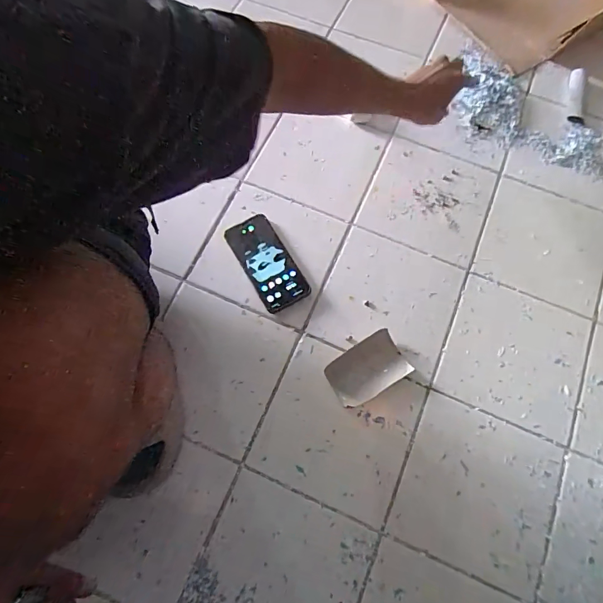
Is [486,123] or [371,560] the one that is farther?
[486,123]

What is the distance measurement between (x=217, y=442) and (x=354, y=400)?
198 mm

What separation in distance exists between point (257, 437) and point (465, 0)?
1040 mm

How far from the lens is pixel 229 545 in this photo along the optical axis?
0.500 metres

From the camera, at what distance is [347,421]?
0.545 m

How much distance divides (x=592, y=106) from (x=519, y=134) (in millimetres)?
156

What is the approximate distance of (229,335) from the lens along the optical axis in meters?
0.587

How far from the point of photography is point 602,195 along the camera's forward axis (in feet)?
2.200

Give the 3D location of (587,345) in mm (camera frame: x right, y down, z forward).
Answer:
(433, 67, 590)

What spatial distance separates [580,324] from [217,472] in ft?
1.909

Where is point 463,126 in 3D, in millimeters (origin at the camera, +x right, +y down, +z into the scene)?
(298, -322, 717)

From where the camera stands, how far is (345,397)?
1.805 ft

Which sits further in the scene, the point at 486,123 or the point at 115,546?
the point at 486,123

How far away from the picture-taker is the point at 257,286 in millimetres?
601

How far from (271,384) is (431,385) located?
23.4cm

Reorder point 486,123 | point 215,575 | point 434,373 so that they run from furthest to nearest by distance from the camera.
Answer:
point 486,123 → point 434,373 → point 215,575

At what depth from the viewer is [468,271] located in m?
0.623

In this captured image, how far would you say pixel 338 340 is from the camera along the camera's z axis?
0.581 metres

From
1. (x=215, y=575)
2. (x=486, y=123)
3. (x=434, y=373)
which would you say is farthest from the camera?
(x=486, y=123)

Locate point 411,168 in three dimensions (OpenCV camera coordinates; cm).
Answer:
(19.3, -23.4, 68.5)

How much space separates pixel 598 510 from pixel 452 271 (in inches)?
14.77

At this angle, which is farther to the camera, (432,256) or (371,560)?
(432,256)

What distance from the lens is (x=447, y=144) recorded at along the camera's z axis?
70.4cm
